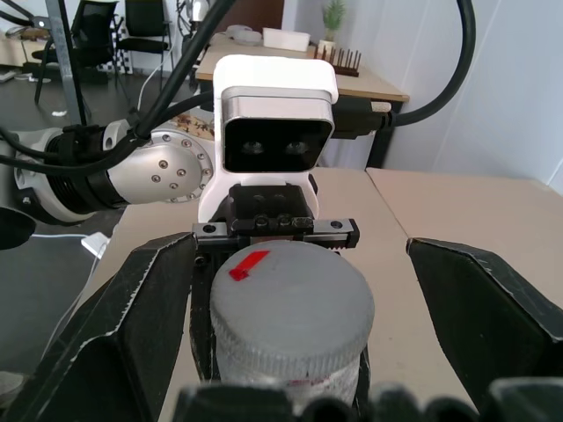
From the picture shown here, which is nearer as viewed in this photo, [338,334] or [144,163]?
[338,334]

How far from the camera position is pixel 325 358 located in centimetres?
8.1

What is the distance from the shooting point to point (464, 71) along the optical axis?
0.482 feet

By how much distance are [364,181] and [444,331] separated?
1.942ft

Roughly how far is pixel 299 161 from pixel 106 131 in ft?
0.484

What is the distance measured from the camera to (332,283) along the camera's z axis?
0.100 m

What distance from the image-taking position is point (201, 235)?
0.139 metres

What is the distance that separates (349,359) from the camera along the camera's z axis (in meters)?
0.086

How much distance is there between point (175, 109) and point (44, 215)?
0.546 ft

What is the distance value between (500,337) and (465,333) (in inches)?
0.40

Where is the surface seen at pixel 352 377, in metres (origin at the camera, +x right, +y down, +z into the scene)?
(0.020, 0.045, 0.093)

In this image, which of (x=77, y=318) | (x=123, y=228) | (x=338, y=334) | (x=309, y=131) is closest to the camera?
(x=77, y=318)

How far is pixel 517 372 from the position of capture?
2.45 inches

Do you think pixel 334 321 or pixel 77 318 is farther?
pixel 334 321

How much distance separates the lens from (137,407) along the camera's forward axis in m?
0.063

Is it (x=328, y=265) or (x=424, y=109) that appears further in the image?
(x=424, y=109)

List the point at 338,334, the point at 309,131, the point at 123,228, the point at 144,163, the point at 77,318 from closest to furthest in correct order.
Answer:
the point at 77,318
the point at 338,334
the point at 309,131
the point at 144,163
the point at 123,228

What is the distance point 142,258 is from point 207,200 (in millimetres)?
95

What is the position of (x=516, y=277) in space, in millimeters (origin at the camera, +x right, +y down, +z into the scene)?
(48, 13, 68)

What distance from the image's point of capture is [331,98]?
133 millimetres

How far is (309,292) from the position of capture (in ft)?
0.316

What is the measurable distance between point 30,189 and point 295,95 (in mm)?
216

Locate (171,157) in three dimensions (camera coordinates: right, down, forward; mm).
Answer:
(-69, -35, 229)
